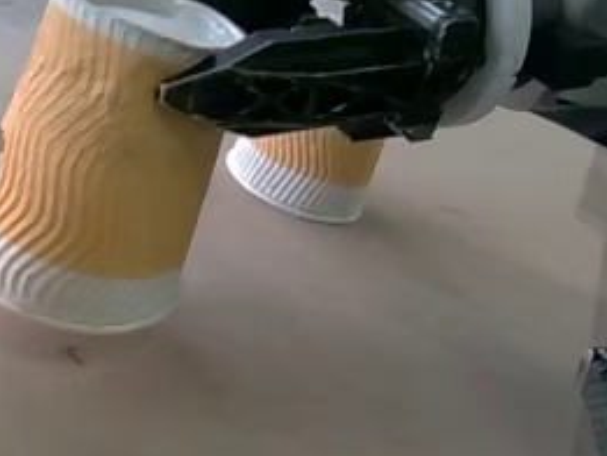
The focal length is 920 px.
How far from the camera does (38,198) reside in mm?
253

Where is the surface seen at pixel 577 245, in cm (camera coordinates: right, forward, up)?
(15.3, 54.4, -1.2)

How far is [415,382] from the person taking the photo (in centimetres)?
33.8

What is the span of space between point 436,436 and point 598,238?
29.1 centimetres

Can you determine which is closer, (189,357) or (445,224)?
(189,357)

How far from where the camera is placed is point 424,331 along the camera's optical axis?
377 millimetres

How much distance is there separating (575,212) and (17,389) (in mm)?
431

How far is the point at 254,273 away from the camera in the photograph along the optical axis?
1.196ft

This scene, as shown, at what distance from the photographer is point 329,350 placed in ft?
1.099

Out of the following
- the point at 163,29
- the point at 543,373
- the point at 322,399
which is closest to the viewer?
the point at 163,29

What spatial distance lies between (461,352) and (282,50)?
0.171 m

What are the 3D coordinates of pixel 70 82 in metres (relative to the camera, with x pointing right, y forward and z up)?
(-0.062, 0.246, 0.039)

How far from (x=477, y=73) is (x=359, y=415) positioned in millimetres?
113

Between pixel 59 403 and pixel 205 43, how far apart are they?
0.347ft

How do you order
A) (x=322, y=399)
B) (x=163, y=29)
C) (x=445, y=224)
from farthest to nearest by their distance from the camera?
1. (x=445, y=224)
2. (x=322, y=399)
3. (x=163, y=29)

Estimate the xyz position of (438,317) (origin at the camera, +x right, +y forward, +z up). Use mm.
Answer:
(56, 394, -38)

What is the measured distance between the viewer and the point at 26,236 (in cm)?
25.7

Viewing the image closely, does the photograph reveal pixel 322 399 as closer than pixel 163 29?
No

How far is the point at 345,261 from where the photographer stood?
40.6cm

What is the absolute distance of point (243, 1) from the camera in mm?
312

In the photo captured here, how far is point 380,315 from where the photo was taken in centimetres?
37.4

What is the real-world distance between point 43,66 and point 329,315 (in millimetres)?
154
